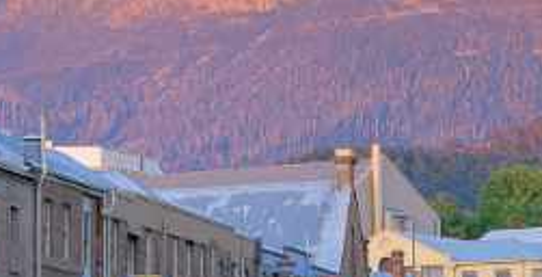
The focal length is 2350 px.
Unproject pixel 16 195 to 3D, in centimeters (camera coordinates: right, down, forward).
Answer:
(-727, 163, 6686)

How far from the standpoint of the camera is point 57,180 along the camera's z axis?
69.3 meters

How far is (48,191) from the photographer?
69.1 meters

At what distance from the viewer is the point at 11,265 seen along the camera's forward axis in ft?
218

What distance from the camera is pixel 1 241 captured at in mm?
65617

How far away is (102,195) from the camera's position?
72.8 m

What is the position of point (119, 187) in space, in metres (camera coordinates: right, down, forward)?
(-4.93, 1.58, 76.39)

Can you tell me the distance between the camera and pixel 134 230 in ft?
248

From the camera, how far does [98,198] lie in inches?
2862

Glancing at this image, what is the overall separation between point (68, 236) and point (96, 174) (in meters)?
7.40

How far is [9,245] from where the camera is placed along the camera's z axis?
217 feet

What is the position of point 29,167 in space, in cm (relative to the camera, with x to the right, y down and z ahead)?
(-700, 84, 6780)

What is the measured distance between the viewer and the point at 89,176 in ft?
246
